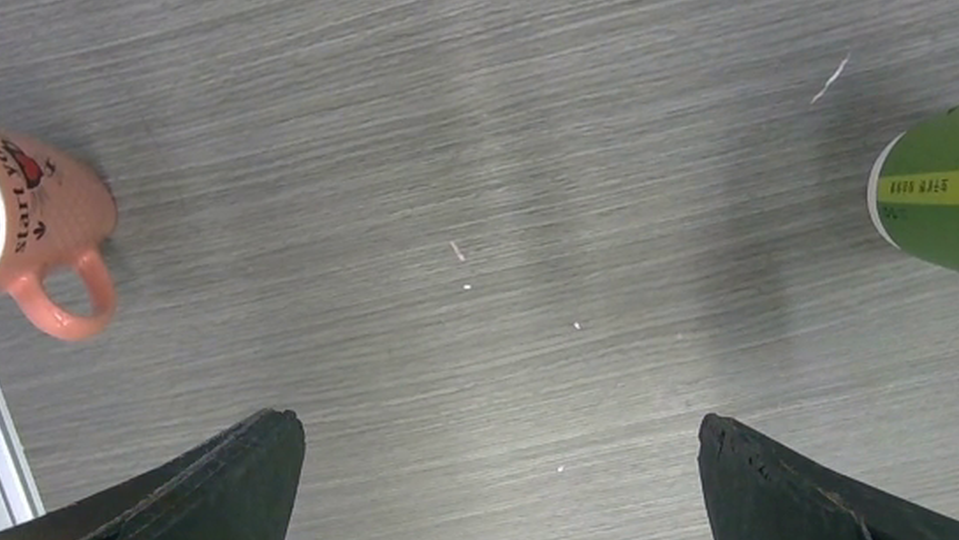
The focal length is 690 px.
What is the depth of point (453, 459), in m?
0.346
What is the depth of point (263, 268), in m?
0.330
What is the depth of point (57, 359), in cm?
34.1
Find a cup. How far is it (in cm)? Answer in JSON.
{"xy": [32, 211], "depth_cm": 25.5}
